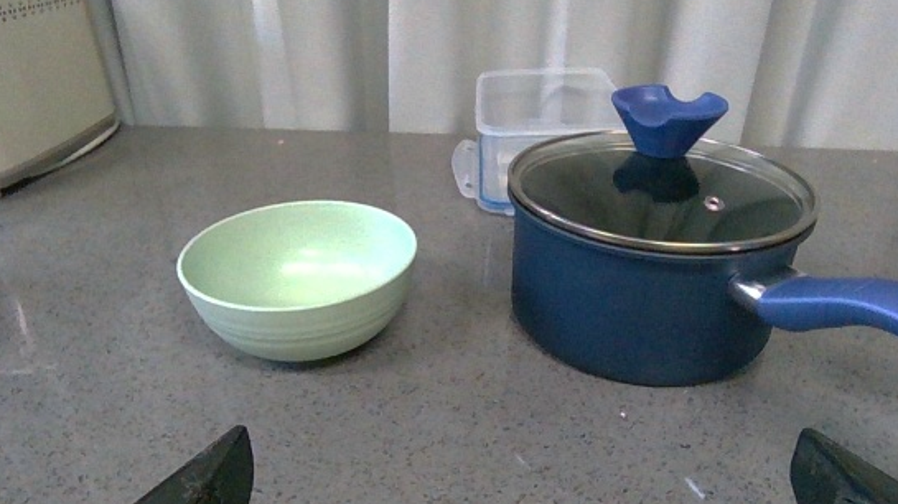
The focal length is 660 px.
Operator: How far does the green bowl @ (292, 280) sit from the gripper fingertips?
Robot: about 34.5 centimetres
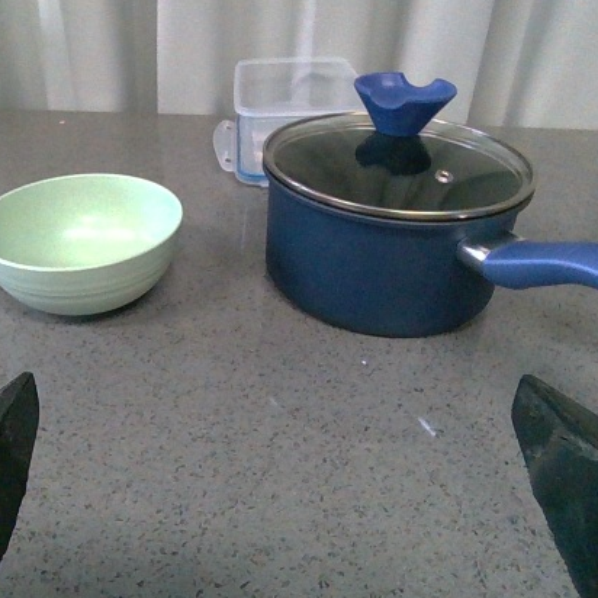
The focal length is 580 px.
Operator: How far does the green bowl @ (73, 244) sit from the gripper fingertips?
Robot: about 34.5 centimetres
